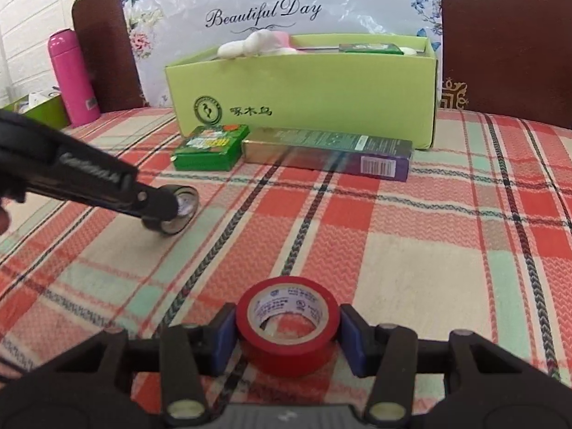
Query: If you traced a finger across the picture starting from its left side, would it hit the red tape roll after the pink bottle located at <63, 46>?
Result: yes
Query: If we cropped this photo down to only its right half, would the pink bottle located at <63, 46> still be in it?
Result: no
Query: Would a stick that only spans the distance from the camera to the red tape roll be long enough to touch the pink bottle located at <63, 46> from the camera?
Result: no
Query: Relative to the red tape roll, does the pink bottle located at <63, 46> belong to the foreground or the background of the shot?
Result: the background
